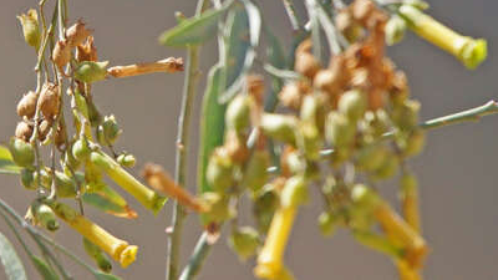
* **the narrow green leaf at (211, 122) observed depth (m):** 0.524
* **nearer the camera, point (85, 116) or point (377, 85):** point (377, 85)
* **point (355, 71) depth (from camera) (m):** 0.474
